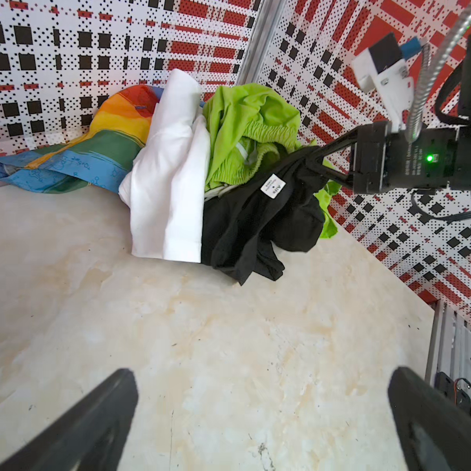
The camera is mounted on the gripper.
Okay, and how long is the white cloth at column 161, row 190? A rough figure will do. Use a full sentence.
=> The real-world length of the white cloth at column 161, row 190 comes to approximately 26 cm.
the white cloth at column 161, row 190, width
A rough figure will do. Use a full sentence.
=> Measured across, the white cloth at column 161, row 190 comes to 11 cm.
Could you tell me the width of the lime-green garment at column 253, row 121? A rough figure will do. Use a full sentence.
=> For the lime-green garment at column 253, row 121, the width is 13 cm.
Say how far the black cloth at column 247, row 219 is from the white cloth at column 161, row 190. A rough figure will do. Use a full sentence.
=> In the real scene, the black cloth at column 247, row 219 and the white cloth at column 161, row 190 are separated by 13 cm, point to point.
